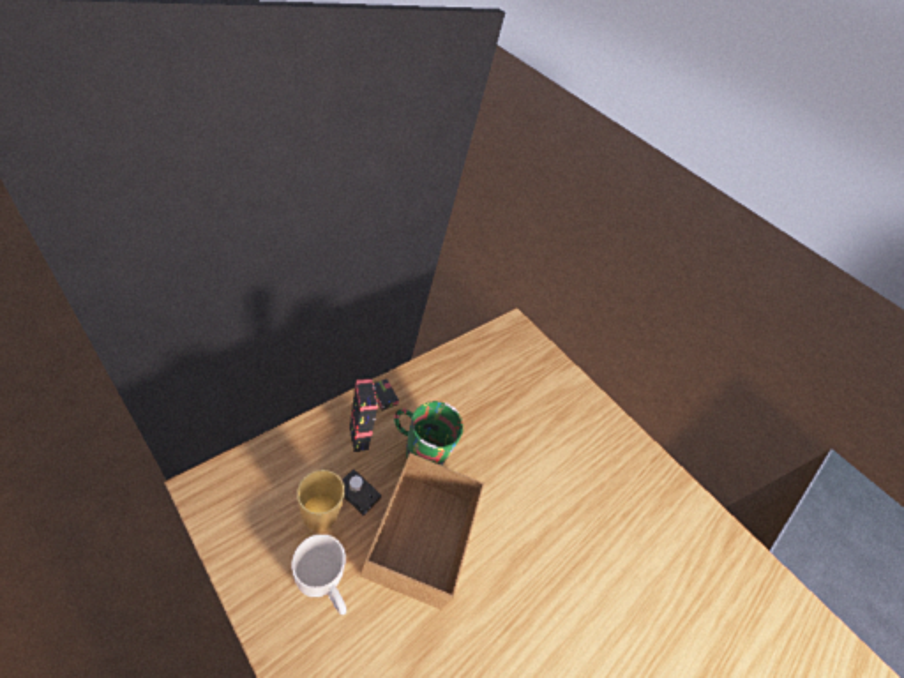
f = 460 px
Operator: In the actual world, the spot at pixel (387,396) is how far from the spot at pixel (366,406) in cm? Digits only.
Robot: 18.4
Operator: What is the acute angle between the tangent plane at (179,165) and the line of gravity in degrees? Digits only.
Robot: 0
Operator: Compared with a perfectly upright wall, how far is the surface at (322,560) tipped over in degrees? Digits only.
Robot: 90
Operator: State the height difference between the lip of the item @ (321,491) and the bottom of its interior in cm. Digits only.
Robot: 8.5
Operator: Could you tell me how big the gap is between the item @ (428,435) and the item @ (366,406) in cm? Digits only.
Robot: 4.7
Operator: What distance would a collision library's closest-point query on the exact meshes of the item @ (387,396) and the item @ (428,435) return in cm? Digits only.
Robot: 5.5
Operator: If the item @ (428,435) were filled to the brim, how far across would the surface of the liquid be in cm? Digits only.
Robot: 8.7
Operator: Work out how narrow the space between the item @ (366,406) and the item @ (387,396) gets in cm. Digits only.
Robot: 4.7
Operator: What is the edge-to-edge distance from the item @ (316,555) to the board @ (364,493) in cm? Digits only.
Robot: 7.1
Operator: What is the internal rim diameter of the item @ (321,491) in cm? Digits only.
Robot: 6.5
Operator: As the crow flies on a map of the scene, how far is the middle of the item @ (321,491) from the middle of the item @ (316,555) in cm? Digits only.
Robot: 9.1
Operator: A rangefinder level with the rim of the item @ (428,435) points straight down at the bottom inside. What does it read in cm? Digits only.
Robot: 10.7
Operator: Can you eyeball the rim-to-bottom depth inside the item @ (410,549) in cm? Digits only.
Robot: 8.3
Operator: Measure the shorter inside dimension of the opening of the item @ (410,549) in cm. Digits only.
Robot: 13.1
